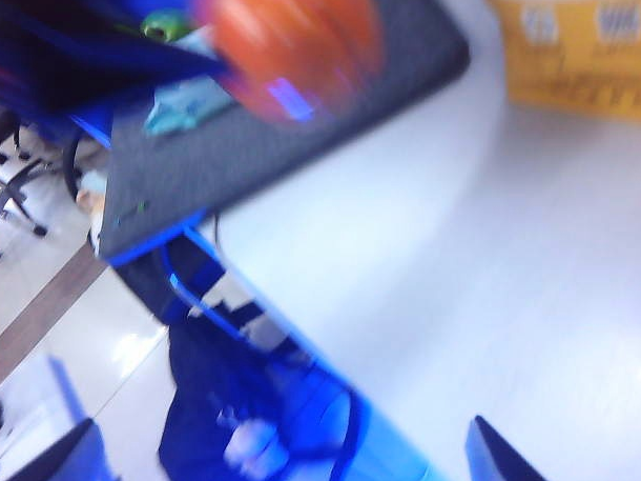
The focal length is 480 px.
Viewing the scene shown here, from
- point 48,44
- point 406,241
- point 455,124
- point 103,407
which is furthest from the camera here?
point 103,407

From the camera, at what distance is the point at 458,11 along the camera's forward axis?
46.1cm

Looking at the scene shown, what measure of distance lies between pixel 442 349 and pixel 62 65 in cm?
24.4

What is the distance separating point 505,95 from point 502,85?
0.013 meters

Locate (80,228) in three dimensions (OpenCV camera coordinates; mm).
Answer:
(-1103, -53, 2230)

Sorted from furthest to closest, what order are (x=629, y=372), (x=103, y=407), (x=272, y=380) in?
(x=103, y=407) > (x=272, y=380) > (x=629, y=372)

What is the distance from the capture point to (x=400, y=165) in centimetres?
39.2

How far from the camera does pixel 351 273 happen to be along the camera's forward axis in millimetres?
358

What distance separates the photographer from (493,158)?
348mm

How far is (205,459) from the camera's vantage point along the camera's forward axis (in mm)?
947

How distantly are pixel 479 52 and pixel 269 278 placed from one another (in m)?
0.267

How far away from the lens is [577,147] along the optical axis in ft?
1.040

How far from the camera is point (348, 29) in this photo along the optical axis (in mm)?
208

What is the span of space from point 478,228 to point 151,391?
1.395 m

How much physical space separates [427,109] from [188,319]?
0.769m

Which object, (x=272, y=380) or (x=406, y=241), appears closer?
(x=406, y=241)

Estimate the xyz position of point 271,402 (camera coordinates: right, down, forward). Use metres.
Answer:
(-0.110, 0.364, 1.080)

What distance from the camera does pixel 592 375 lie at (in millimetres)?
244

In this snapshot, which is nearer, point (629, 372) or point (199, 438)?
point (629, 372)

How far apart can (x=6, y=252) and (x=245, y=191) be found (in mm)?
2572

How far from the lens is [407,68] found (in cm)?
41.5

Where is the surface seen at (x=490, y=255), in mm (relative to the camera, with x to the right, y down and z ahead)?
(110, 10, 308)

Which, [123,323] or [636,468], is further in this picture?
[123,323]
